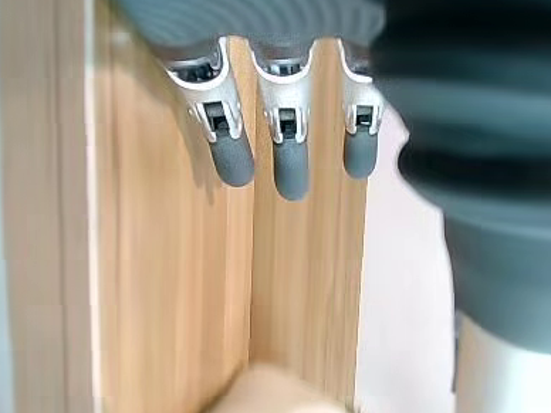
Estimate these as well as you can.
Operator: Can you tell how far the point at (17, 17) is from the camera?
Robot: It's roughly 81 mm from the lens.
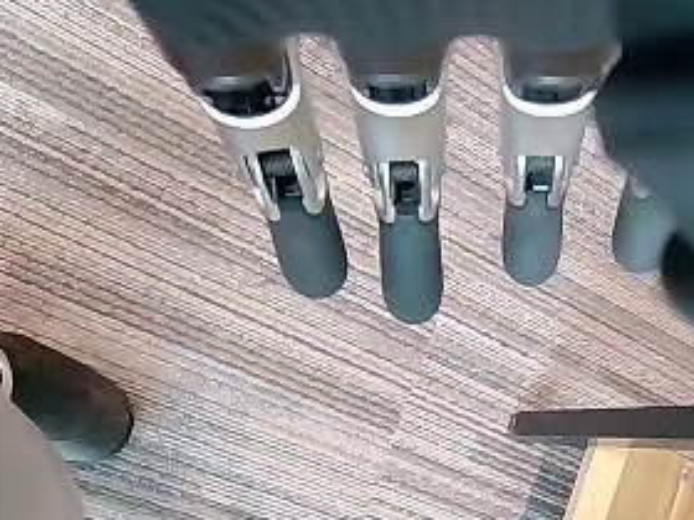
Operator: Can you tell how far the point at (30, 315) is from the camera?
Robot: It's roughly 532 mm from the lens.
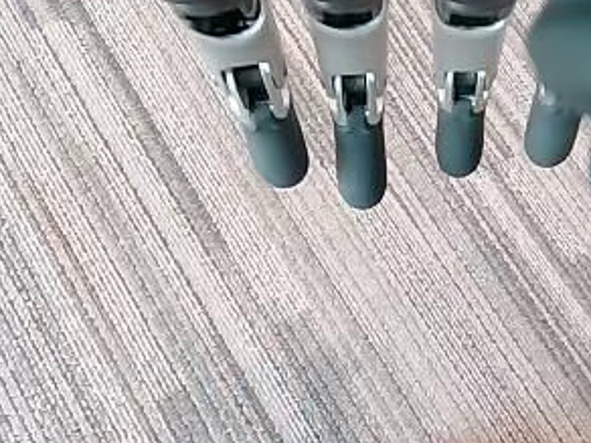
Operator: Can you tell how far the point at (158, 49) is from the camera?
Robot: It's roughly 579 mm from the lens.
